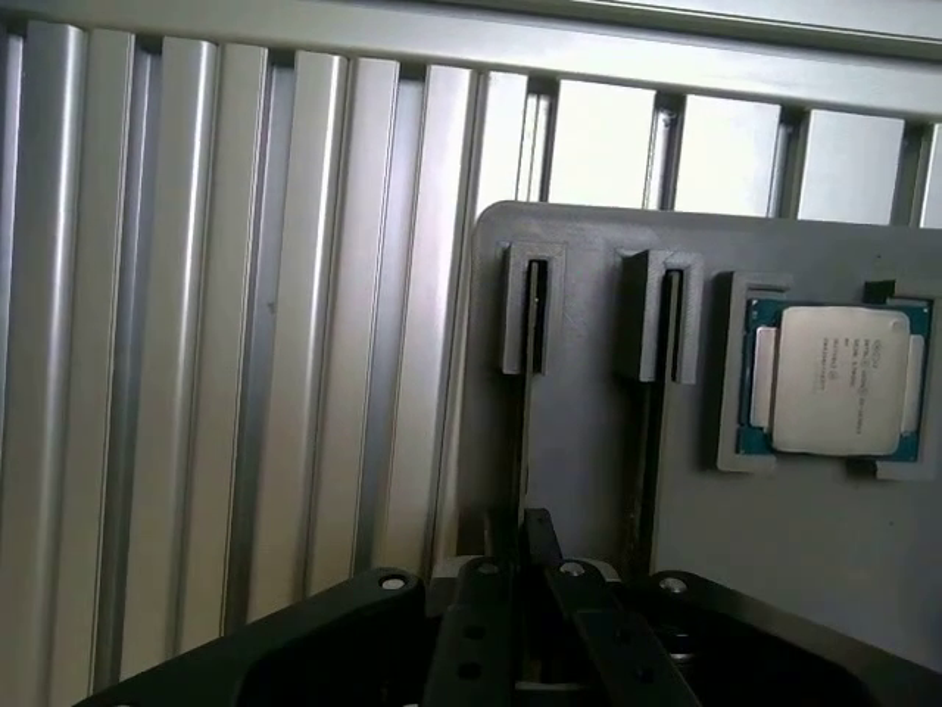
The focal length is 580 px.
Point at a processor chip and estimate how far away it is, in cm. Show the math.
Position in the image: (839, 396)
Edges: (834, 454), (846, 307)
Apparent size = √((846 − 834)² + (454 − 307)²) = 147 px
Real size ≈ 4.2 cm
Distance = focal length × real size / apparent size = 580 × 4.2 / 147 = 16.6 cm
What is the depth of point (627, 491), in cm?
17.7
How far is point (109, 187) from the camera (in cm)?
17.6
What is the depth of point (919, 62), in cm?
17.9
